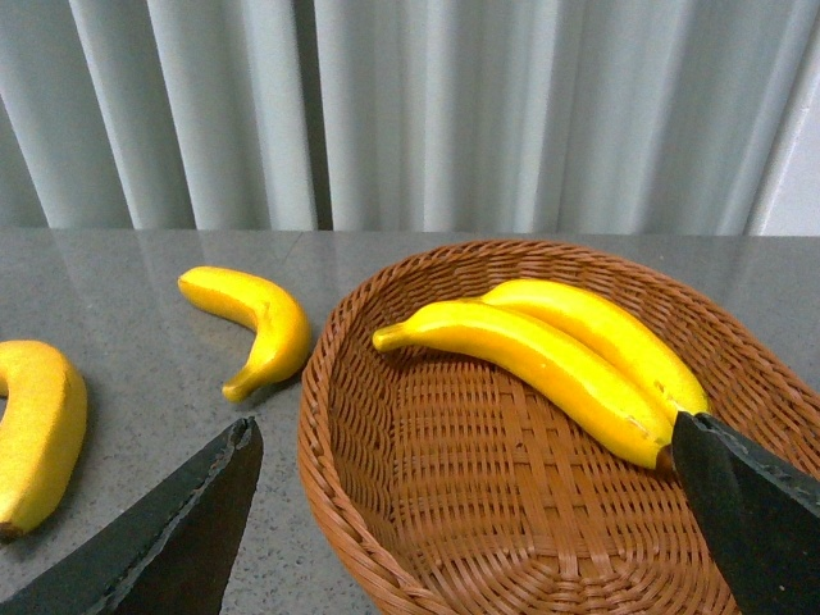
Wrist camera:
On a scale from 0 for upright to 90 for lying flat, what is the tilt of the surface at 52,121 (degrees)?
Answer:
1
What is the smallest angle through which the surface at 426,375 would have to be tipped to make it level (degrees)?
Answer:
3
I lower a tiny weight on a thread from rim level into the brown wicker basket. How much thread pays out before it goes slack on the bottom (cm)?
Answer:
5.8
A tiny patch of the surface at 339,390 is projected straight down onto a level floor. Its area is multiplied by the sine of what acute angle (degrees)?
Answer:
25
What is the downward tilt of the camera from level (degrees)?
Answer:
29
